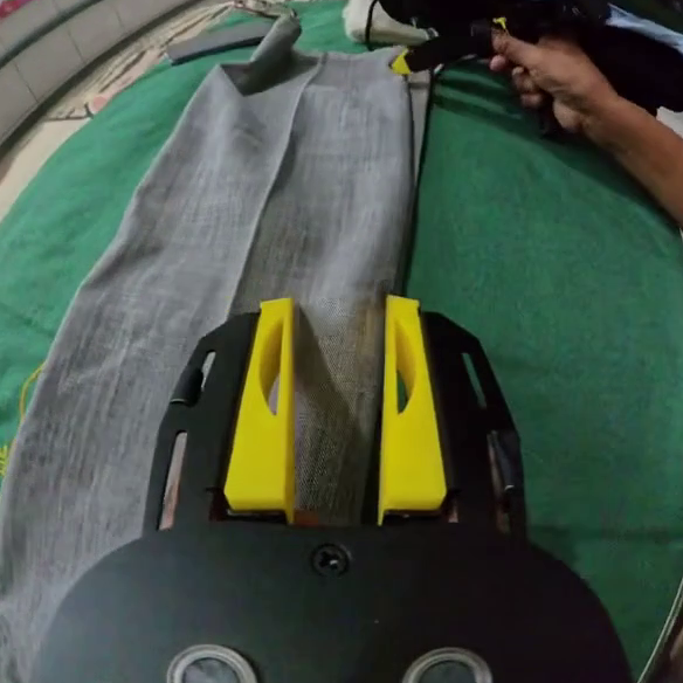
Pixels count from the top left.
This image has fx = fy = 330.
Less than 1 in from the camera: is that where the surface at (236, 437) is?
no
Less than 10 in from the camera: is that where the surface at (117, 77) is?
no
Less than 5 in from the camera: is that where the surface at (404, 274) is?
no
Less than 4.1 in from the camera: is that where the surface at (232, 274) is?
no
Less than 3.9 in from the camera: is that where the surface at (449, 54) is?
no
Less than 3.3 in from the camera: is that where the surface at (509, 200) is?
no
